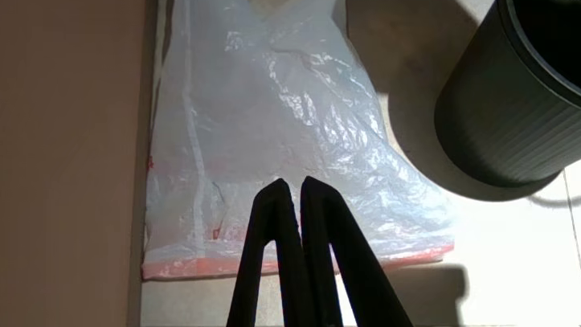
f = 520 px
Question: Of point (369,209) and point (550,77), which is a longer way from the camera?
(A) point (369,209)
(B) point (550,77)
Answer: (A) point (369,209)

Question: Tell me the distance between point (550,77) and point (115,94).
(A) 17.1 in
(B) 30.8 in
Answer: (A) 17.1 in

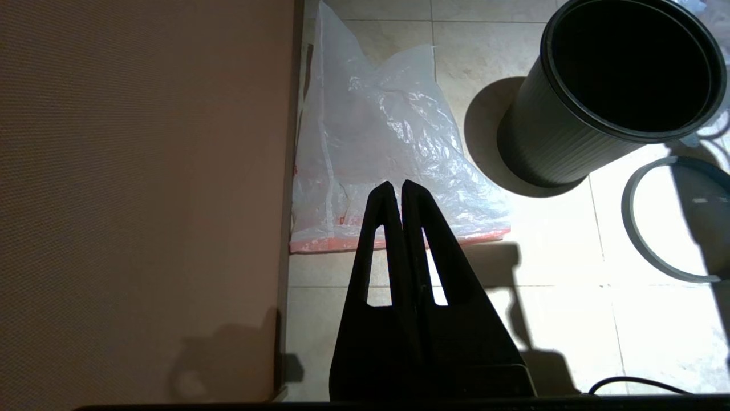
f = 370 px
Question: Of point (494,203) and point (172,145), which is a longer way from the camera?
(A) point (172,145)
(B) point (494,203)
Answer: (B) point (494,203)

Question: Tell me the distance between point (204,217) and point (19,328).
(A) 16.1 in
(B) 7.7 in
(C) 33.6 in
Answer: (B) 7.7 in

